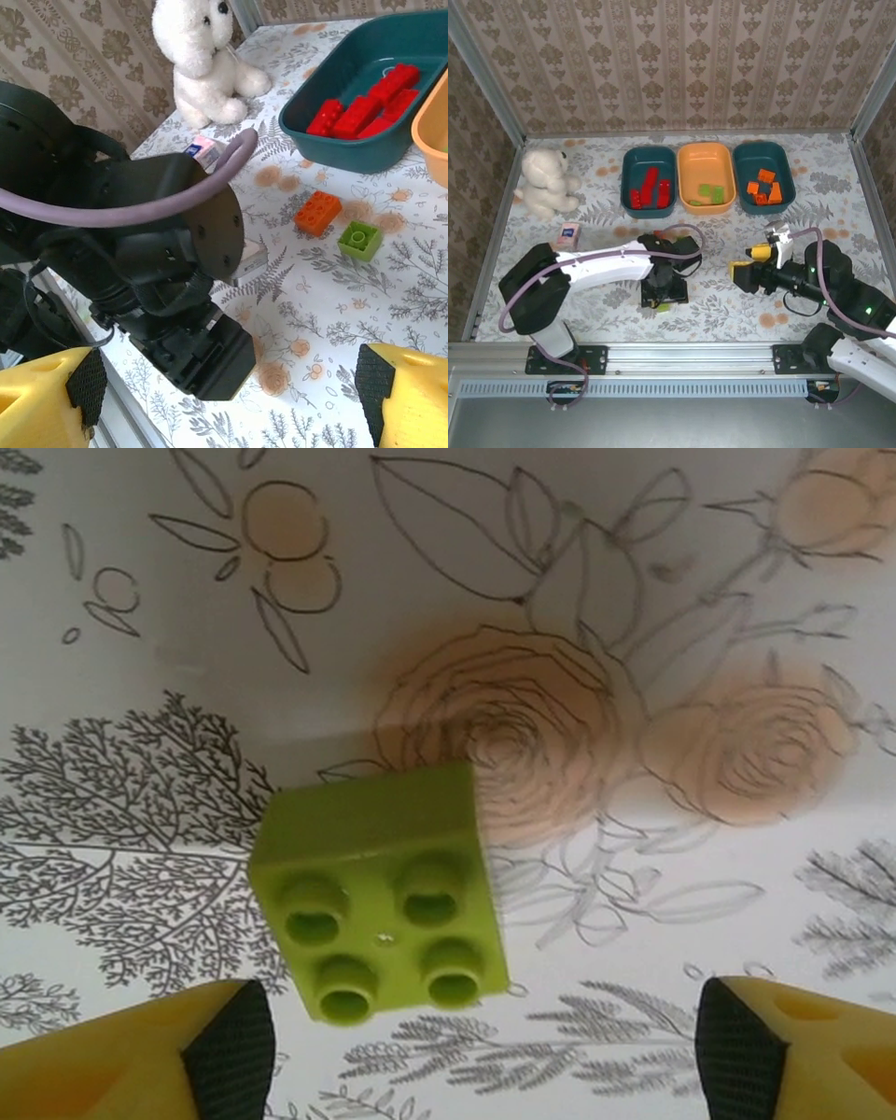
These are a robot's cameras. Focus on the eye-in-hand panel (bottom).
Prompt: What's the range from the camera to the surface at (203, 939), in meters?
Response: Roughly 0.127 m from the viewpoint.

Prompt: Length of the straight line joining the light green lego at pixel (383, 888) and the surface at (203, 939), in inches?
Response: approx 1.9 in

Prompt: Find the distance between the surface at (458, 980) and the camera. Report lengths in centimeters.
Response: 10.6 cm from the camera.

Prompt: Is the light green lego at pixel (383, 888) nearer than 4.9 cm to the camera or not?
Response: No.

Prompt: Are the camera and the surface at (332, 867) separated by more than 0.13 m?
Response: No.

